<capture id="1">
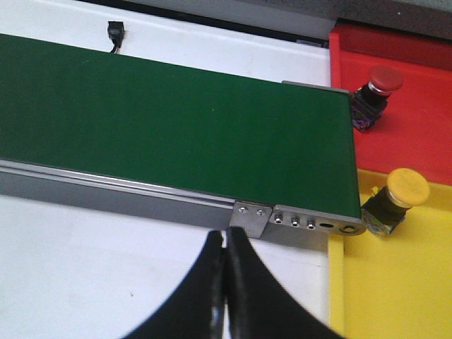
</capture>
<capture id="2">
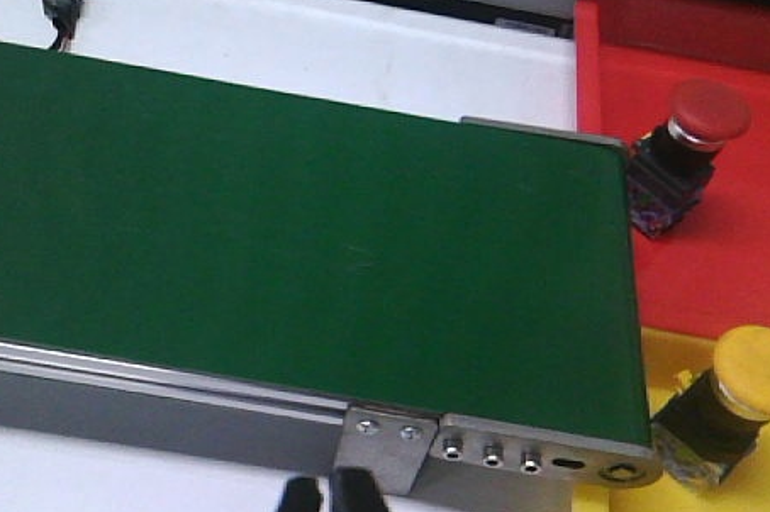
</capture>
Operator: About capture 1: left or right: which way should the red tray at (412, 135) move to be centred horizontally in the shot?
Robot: left
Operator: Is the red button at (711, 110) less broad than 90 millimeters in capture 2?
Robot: yes
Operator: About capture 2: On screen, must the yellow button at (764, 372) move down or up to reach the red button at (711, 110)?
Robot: up
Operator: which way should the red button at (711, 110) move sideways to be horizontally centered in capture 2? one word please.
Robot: left
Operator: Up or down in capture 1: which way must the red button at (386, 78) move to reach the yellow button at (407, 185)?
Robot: down
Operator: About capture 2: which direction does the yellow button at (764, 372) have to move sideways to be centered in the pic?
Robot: left
